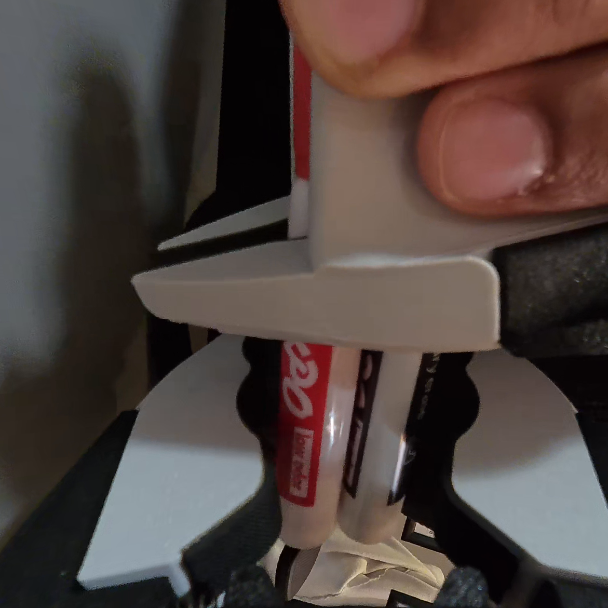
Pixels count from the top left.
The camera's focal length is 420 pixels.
What's the distance to the black-labelled marker near 378,445 from the camera position (cm)? No need to be exact. Say it as you would aloud.
Answer: nine centimetres
How far from the red-labelled marker near 305,440 is the point at 260,563 (cm)? No need to be exact. Say it as you would aloud.
Answer: thirty-four centimetres
I want to know how far the red-labelled marker near 305,440 is from the camera. Answer in cm. No need to be exact. Say it as you would aloud.
Answer: nine centimetres
please estimate depth for the point at 318,336
Answer in cm. No need to be exact. Say it as you would aloud.
Answer: six centimetres
13 centimetres: is the point at 387,383 farther than that from the camera?
Answer: no
If you measured straight from the black-labelled marker near 378,445 to the point at 515,476 with a ruler, what would you get (cm)? No need to be exact. Say it as you would aloud.
Answer: three centimetres
Which one's nearer, the point at 380,551 or the point at 289,363?
Answer: the point at 289,363
Which of the point at 515,476 and the point at 260,563 is at the front, depth-wise?
Answer: the point at 515,476
